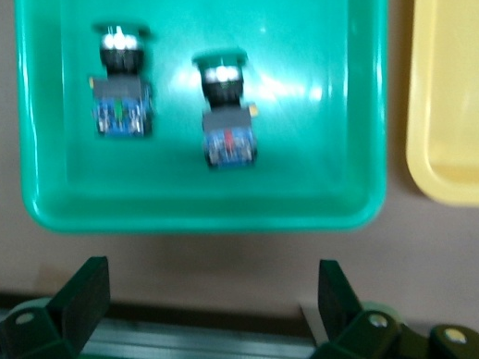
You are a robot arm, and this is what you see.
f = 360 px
Please report the left/right offset of the yellow tray @ 472,95 from the gripper. Tell me briefly. -> Should be 7.4 inches to the right.
Moving forward 10 inches along where it's aimed, does the hand stay short of the yellow tray @ 472,95? -> Nope
To aim the TCP right at the yellow tray @ 472,95, is that up or down in the image? Tell me briefly. -> Move up in the image.
